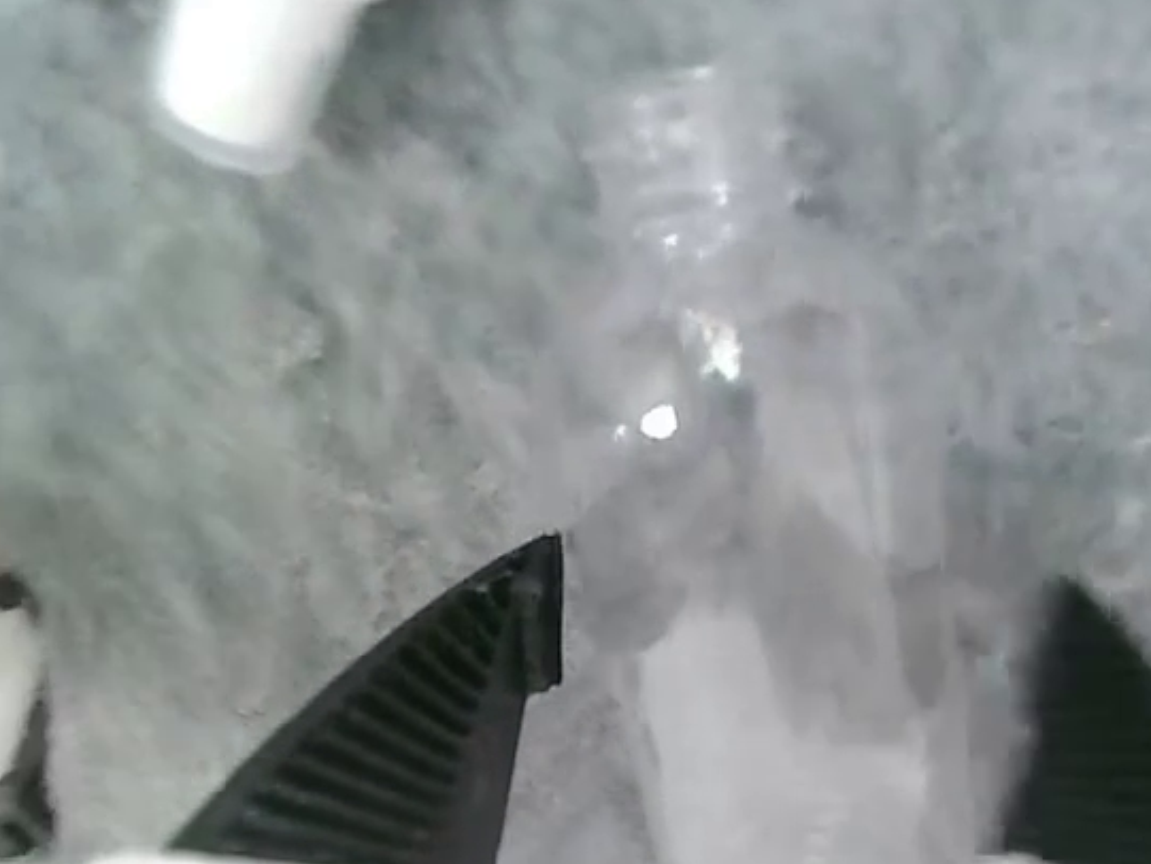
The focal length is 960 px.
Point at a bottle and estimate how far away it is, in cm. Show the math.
Pixel: (745, 426)
Endpoints: (574, 519), (939, 486)
Apparent span = √((939 - 574)² + (519 - 486)²) = 366 px
Actual span ≈ 5.3 cm
Depth = focal length × actual span / apparent span = 960 × 5.3 / 366 = 13.9 cm
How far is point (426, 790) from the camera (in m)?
0.09
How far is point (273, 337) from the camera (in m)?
0.14
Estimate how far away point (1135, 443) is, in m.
0.12
